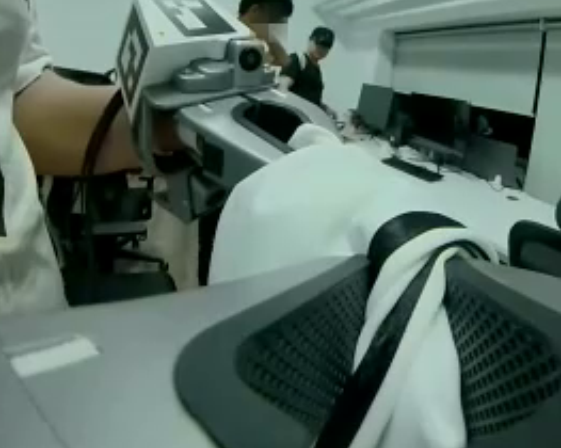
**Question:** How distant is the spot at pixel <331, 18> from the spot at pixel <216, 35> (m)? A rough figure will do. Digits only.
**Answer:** 3.73

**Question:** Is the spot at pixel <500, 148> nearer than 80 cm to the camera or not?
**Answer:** No

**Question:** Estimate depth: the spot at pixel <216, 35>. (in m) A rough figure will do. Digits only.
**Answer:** 0.20

